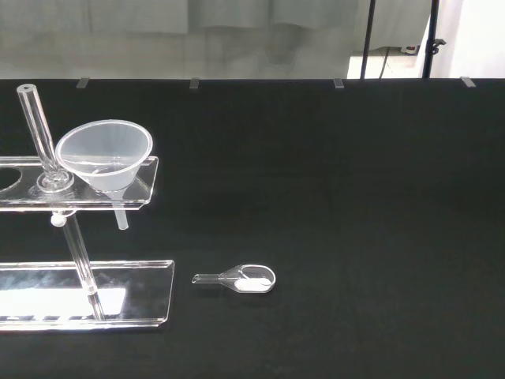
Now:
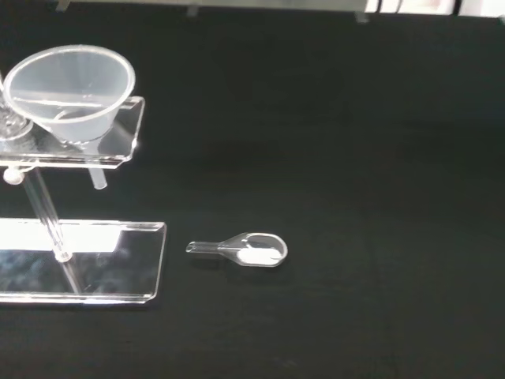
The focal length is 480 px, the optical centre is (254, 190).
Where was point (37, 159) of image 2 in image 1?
[77, 205]
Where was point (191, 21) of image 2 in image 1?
[194, 93]
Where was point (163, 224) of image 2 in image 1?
[172, 261]
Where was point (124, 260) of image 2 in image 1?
[140, 291]
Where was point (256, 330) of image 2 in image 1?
[251, 345]
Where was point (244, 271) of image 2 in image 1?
[240, 297]
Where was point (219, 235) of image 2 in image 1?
[218, 268]
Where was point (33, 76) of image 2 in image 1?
[77, 143]
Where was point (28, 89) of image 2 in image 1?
[72, 153]
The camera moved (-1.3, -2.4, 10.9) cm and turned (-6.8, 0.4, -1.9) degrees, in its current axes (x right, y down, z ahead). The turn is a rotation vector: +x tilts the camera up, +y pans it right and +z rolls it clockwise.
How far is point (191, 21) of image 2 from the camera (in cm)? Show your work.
Same point in image 1: (194, 93)
Lens distortion: small
Corrected for the turn = (194, 93) rotated by (6.8, -0.4, 1.9) degrees = (193, 30)
Disparity in y = 30 − 21 = 9 px, too small to triangulate
Estimated depth ≈ 85.0 cm
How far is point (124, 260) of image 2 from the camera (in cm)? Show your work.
Same point in image 1: (140, 291)
Lens distortion: small
Corrected for the turn = (140, 291) rotated by (6.8, -0.4, 1.9) degrees = (136, 229)
Disparity in y = 229 − 260 = -31 px
Pixels from centre = 229 − 190 = 39 px
Depth = (focal length × move down − pixels from centre × move ahead) / disparity = (480 × (-2.4) − 39 × 10.9) / (-31) = (-1152 − 425.1) / (-31) = -1577.1 / (-31) = 50.9 cm
